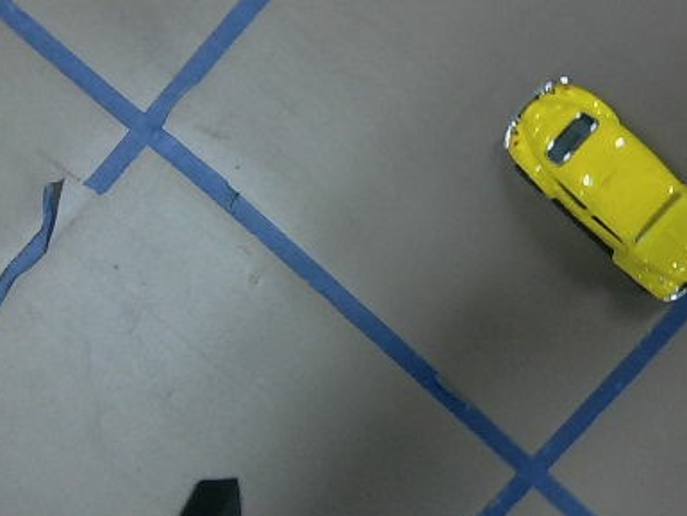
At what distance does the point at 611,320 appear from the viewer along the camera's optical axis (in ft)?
1.273

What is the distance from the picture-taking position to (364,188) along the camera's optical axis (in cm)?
38.7

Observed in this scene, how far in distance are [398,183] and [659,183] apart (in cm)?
11.7

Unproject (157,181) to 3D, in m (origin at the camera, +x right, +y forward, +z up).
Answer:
(-0.085, 0.392, 0.036)

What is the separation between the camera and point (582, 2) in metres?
0.368

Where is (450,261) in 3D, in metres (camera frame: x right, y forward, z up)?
(0.051, 0.389, -0.002)

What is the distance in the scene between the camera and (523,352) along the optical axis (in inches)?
15.45

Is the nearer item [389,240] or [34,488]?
[389,240]

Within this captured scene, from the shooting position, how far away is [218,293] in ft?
1.303

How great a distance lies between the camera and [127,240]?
0.397m

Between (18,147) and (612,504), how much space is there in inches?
12.88

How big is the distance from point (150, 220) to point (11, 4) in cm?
11.6

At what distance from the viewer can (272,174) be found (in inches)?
15.29

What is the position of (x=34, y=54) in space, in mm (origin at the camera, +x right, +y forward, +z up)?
(-140, 388, 93)

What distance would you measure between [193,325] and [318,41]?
0.475ft

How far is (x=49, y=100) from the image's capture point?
390 millimetres

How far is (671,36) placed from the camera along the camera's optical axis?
368mm

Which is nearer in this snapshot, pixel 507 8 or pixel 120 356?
pixel 507 8

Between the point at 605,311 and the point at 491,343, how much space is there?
0.186 ft

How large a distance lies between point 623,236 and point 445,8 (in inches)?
5.19

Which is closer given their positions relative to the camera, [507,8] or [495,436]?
[507,8]
